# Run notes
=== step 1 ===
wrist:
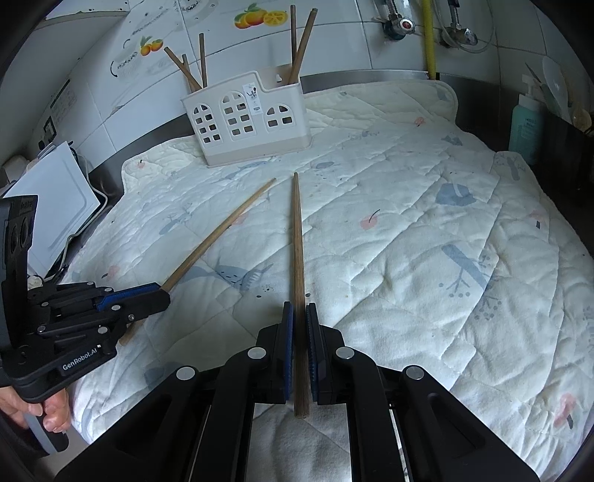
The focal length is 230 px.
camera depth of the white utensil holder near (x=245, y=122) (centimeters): 30.3
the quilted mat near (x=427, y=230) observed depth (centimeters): 15.3
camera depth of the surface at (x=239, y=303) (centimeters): 14.7
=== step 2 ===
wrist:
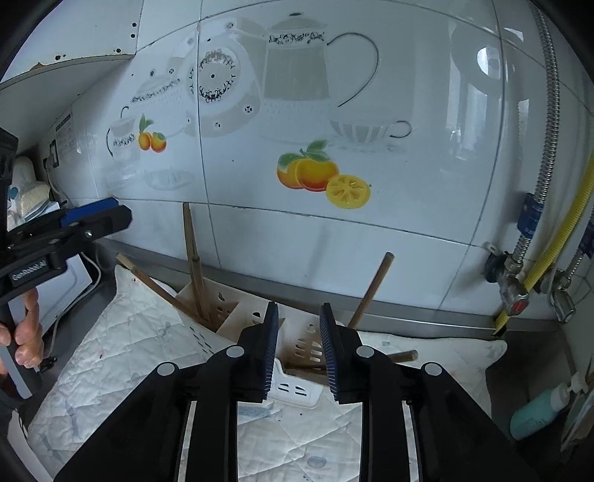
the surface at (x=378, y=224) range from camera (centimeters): 23.5
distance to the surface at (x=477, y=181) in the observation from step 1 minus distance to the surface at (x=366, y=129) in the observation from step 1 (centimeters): -17.1
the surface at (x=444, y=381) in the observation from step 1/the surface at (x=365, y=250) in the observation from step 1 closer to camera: surface at (x=444, y=381) in the observation from step 1
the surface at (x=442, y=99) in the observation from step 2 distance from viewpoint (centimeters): 14.3
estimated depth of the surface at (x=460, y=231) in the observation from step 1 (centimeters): 14.3
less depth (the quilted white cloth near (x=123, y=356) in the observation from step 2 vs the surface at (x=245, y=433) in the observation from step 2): surface at (x=245, y=433) in the observation from step 2
